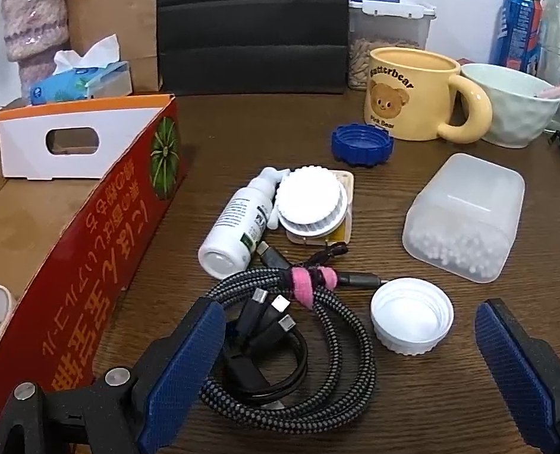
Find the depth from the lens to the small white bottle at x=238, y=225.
Approximately 20.7 centimetres
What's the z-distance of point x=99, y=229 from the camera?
Approximately 17.1 centimetres
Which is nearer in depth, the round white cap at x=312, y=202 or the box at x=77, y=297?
The box
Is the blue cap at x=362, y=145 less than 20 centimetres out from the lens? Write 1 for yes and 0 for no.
0
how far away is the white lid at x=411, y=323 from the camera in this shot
Approximately 16.6 centimetres
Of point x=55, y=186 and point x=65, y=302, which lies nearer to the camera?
Point x=65, y=302
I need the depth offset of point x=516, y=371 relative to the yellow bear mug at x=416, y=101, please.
Approximately -23.6 centimetres
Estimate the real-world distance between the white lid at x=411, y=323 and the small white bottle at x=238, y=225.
Approximately 10.7 centimetres
